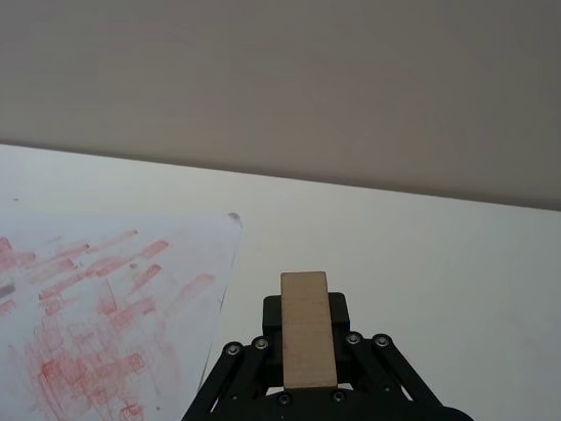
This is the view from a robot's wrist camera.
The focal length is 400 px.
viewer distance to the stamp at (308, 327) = 149 millimetres
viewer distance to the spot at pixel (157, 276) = 303 millimetres
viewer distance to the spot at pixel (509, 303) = 263 millimetres
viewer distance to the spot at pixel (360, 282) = 287 millimetres
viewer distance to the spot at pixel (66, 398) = 233 millimetres
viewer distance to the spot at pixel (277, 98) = 355 millimetres
